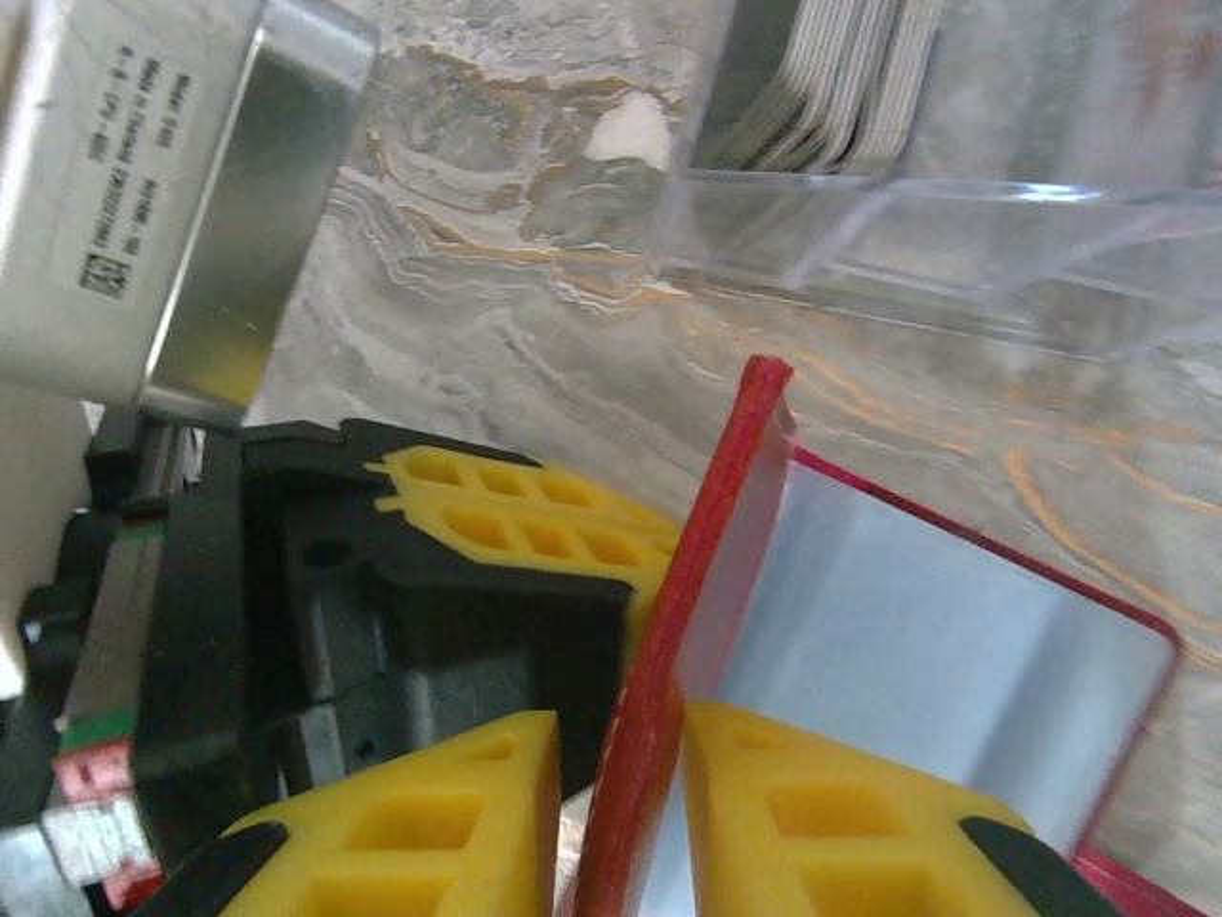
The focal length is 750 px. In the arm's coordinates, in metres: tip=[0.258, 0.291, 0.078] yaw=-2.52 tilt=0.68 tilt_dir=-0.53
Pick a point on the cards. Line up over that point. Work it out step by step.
Cards: at (841, 77)
Where the gripper would land: (621, 741)
Error right in the image ≈ 0.032 m
Error up in the image ≈ 0.086 m
Image right, in the arm's axes = (cos(yaw), sin(yaw)) = (cos(-2.52), sin(-2.52)) = (-0.813, -0.582)
Image up, in the arm's axes = (-sin(yaw), cos(yaw)) = (0.582, -0.813)
Move = error right × image right + error up × image up = 0.032 × (-0.813, -0.582) + 0.086 × (0.582, -0.813) = (0.024, -0.089) m
Goal = tip + move = (0.258, 0.291) + (0.024, -0.089) = (0.282, 0.202) m
Length of the move = √(0.024² + (-0.089)²) = 0.092 m
Lined up to begin with (within 0.02 m)? 0.092 ≥ 0.02, so no
